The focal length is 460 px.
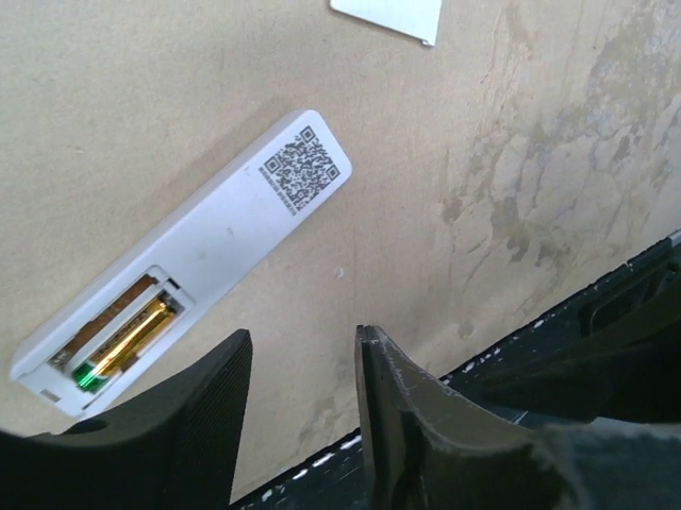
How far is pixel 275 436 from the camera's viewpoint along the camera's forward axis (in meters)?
0.237

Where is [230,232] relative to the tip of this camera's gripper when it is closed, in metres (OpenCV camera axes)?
(-0.033, -0.034, 0.031)

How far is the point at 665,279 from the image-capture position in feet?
1.230

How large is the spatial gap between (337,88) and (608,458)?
202 mm

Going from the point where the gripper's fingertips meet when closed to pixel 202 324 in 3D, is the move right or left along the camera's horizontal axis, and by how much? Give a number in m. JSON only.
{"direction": "left", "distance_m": 0.052}

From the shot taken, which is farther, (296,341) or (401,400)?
(296,341)

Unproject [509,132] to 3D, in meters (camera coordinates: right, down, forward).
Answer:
(0.101, -0.074, 0.275)

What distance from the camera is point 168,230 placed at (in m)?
0.167

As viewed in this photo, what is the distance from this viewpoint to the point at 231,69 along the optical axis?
186 millimetres

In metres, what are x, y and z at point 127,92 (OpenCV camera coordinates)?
(-0.079, -0.060, 0.168)

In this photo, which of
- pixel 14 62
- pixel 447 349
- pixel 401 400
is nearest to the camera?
pixel 401 400

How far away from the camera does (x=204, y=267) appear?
0.176 metres

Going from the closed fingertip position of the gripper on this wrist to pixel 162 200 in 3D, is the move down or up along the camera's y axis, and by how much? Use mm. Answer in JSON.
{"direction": "up", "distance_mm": 48}

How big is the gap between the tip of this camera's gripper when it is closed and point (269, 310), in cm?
7.5

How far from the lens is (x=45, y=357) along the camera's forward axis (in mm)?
154

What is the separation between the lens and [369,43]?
0.704ft

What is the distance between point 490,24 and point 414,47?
5.4 cm

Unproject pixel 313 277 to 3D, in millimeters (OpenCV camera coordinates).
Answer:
(-14, 11, 228)

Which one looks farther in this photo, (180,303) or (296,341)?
(296,341)

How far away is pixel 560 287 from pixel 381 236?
17.3 centimetres

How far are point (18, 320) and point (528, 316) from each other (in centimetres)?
30.1

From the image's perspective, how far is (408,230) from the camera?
0.826 feet

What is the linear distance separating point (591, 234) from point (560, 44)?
140 millimetres

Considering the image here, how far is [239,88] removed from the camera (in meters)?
0.189

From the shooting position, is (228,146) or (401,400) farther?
(228,146)

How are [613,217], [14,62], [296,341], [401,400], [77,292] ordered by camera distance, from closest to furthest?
[401,400]
[14,62]
[77,292]
[296,341]
[613,217]

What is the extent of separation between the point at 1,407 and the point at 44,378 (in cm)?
3.1
